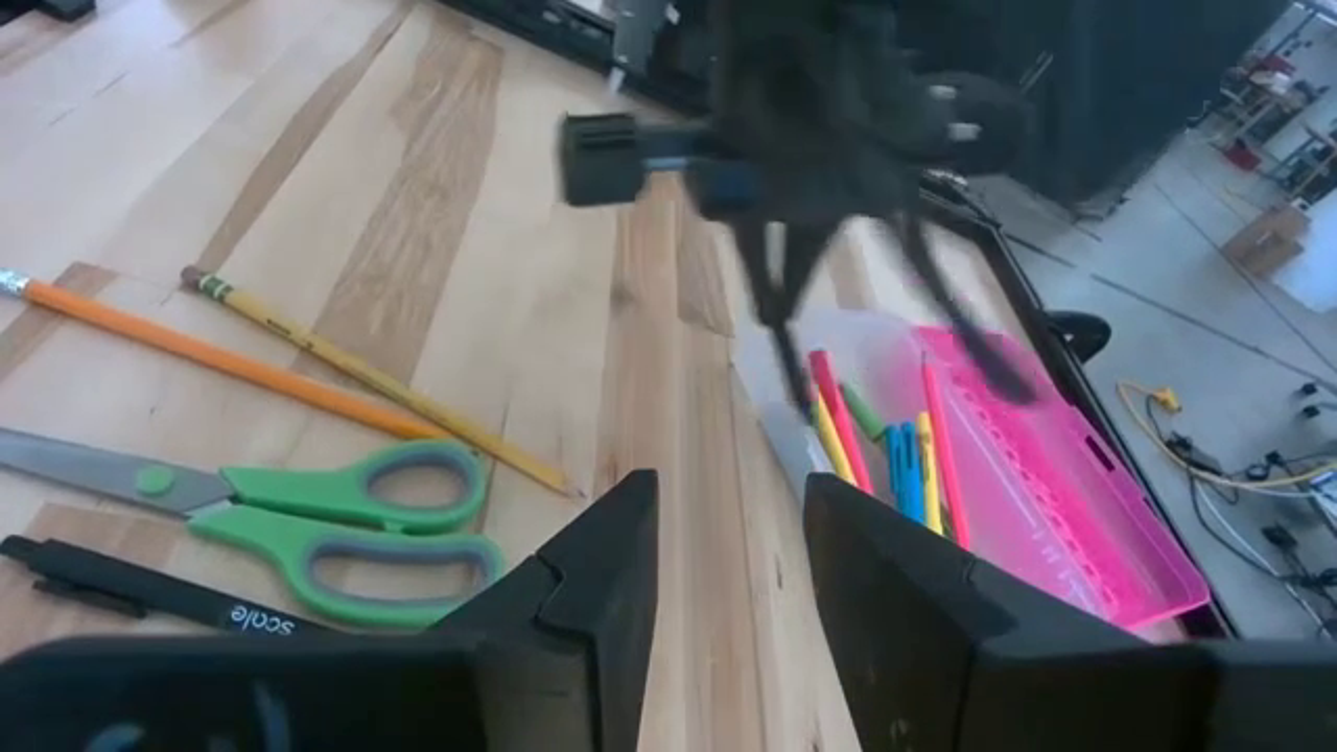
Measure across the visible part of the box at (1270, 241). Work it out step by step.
Real size ≈ 31.9 cm
Edge pixels: (1254, 220), (1286, 261)
Size in the image = √((1286 − 1254)² + (261 − 220)²) = 52 px
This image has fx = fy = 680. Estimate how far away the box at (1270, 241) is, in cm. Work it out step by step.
Depth = focal length × real size / size in the image = 680 × 31.9 / 52 = 417.2 cm
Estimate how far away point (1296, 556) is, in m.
2.444
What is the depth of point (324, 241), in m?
0.327
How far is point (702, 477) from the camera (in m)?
0.335
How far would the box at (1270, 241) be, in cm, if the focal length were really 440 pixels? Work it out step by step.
Depth = focal length × real size / size in the image = 440 × 31.9 / 52 = 269.9 cm
